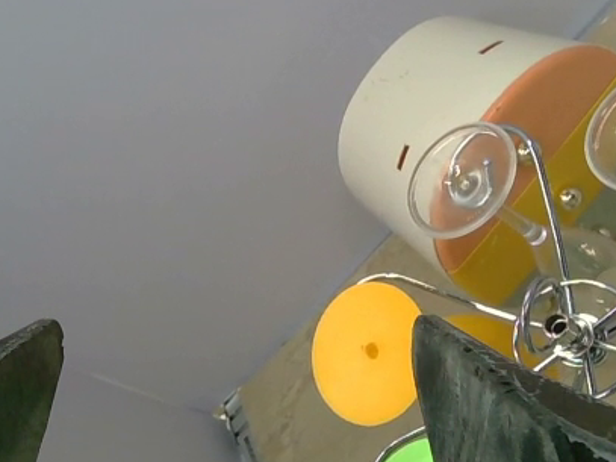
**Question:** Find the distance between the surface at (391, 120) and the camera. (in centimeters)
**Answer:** Depth: 53.0 centimeters.

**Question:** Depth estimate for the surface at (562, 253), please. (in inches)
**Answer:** The surface at (562, 253) sits about 11.5 inches away.

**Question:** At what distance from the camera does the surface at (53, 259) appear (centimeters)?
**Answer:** Roughly 65.9 centimeters.

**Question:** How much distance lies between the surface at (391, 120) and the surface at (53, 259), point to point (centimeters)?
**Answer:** Somewhere around 41.0 centimeters.

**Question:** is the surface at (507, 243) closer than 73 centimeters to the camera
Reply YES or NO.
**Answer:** YES.

